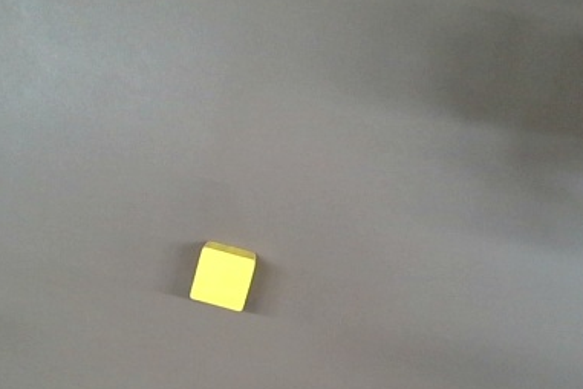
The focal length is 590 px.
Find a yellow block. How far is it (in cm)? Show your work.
Pixel: (222, 274)
Endpoints: (216, 305), (231, 247)
Size in the image = sqrt((231 - 216)^2 + (305 - 247)^2) = 60 px
Actual size: about 5.4 cm
Depth = focal length * actual size / size in the image = 590 * 5.4 / 60 = 53.1 cm
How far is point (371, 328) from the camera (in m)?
0.59
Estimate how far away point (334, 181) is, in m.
0.56
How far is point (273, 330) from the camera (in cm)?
59.4
